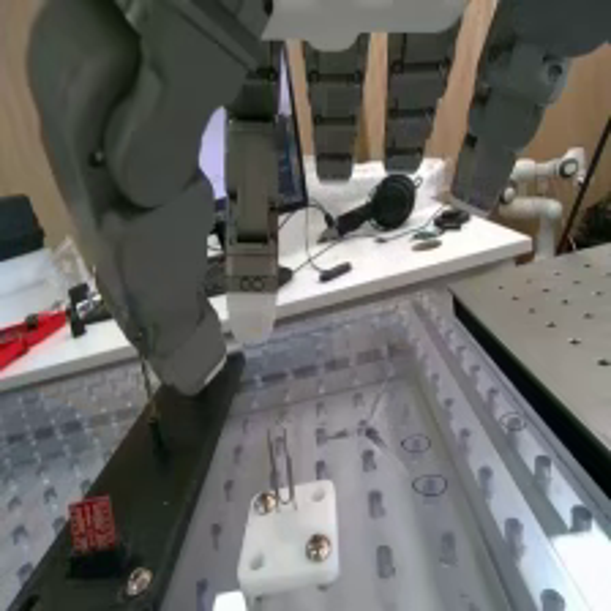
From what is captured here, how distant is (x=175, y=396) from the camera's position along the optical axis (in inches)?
10.95

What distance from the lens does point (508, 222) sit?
2.464 m

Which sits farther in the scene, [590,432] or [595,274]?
[595,274]

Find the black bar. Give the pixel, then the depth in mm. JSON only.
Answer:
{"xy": [162, 470], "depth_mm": 207}

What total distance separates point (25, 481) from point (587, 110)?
3107 mm

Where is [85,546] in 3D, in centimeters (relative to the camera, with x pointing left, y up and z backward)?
(9.8, -8.0, -16.3)

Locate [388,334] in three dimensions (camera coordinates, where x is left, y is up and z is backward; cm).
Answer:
(-6.3, -1.8, -30.0)

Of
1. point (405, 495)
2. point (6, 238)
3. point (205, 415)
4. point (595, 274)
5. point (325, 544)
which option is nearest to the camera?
point (325, 544)

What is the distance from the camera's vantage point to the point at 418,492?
164 mm

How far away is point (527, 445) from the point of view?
171 mm

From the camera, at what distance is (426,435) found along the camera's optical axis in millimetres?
194

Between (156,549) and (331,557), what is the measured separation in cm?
7.9

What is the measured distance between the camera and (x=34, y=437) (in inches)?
11.74

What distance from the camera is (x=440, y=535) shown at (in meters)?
0.144

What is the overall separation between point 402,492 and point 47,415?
31.7 cm

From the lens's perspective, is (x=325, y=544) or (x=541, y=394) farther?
(x=541, y=394)

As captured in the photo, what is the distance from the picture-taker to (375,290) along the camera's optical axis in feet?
2.097

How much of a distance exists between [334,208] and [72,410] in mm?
796

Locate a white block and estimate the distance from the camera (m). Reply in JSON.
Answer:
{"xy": [279, 563], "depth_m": 0.143}
